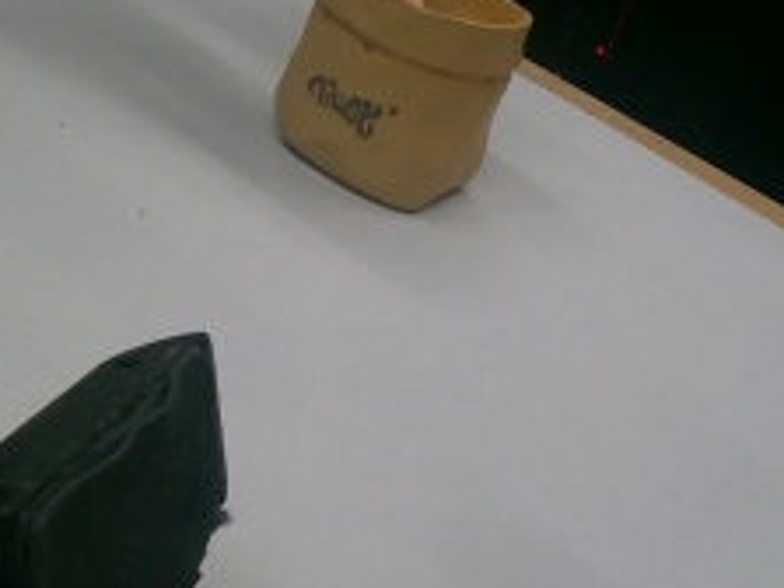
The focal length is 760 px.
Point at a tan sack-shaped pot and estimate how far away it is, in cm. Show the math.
Location: (393, 82)
Opposite edges: (304, 41), (492, 115)
Size in pixels = √((492 - 304)² + (115 - 41)²) = 202 px
Actual size ≈ 7.4 cm
Depth = focal length × actual size / size in pixels = 760 × 7.4 / 202 = 27.8 cm
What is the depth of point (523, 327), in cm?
25.9
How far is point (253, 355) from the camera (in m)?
0.20
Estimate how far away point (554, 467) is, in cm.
21.0
